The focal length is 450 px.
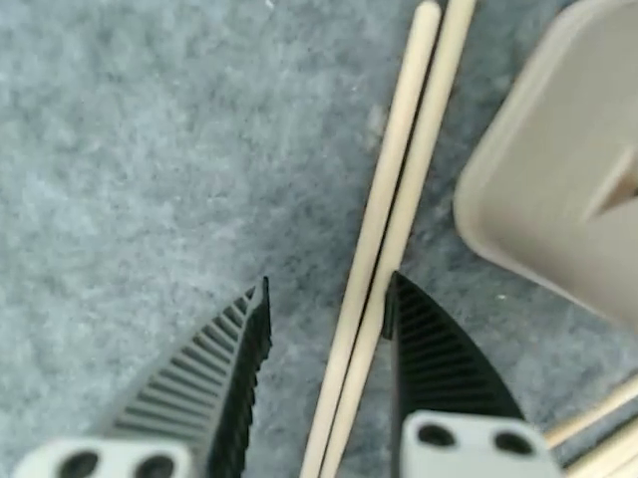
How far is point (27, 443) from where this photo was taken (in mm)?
136

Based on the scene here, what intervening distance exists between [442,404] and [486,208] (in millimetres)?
55

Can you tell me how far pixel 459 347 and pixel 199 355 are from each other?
0.056 metres

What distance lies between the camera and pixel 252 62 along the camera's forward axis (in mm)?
115

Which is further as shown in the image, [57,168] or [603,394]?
[603,394]

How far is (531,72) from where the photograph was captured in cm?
11.7

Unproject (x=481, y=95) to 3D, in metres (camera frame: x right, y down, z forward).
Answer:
(0.045, -0.039, 0.123)

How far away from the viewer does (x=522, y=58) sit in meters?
0.121

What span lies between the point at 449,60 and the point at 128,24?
3.19 inches

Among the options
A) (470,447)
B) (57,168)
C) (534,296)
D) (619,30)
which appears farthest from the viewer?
(534,296)

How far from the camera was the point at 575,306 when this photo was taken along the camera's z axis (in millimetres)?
141

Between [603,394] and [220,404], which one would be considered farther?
[603,394]

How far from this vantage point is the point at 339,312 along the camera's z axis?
134 millimetres

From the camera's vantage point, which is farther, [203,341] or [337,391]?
[337,391]

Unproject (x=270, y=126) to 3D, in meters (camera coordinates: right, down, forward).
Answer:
(-0.012, -0.030, 0.120)

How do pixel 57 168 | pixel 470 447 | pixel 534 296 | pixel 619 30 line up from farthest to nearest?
pixel 534 296 → pixel 57 168 → pixel 619 30 → pixel 470 447

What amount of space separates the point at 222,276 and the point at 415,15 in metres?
0.086

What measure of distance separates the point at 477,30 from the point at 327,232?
2.61 inches

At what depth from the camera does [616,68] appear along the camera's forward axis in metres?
0.091

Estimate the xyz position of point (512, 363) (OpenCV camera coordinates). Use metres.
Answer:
(0.062, 0.040, 0.144)

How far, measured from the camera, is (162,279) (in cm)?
12.7

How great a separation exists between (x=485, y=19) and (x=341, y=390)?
0.373 ft

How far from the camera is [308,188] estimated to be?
12.5 cm
